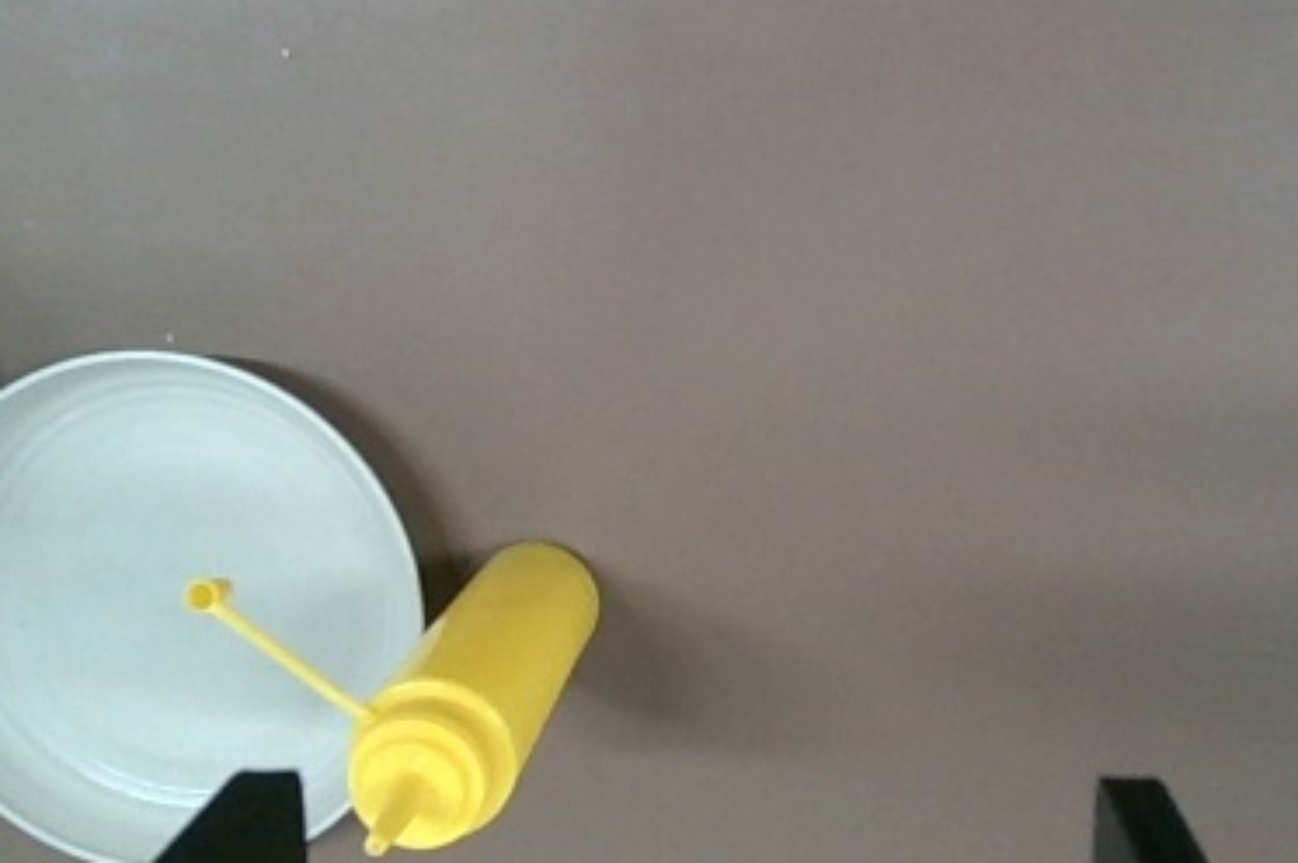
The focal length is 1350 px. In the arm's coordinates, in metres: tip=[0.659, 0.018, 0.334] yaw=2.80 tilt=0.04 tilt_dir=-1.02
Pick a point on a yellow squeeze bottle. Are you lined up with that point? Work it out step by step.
Yellow squeeze bottle: pixel (450, 732)
Going straight down, the gripper lands at: (795, 400)
Gap right in the picture ~ -0.091 m
Gap up in the picture ~ -0.070 m
Picture right, in the arm's axes = (cos(yaw), sin(yaw)) = (cos(2.80), sin(2.80)) = (-0.942, 0.335)
Picture up, in the arm's axes = (-sin(yaw), cos(yaw)) = (-0.335, -0.942)
Move = gap right * picture right + gap up * picture up = -0.091 * (-0.942, 0.335) + (-0.070) * (-0.335, -0.942) = (0.109, 0.035) m
New position = tip + move = (0.659, 0.018) + (0.109, 0.035) = (0.768, 0.053) m
Length of the move = sqrt(0.109**2 + 0.035**2) = 0.114 m
Lined up (within 0.02 m)? 0.114 >= 0.02, so no
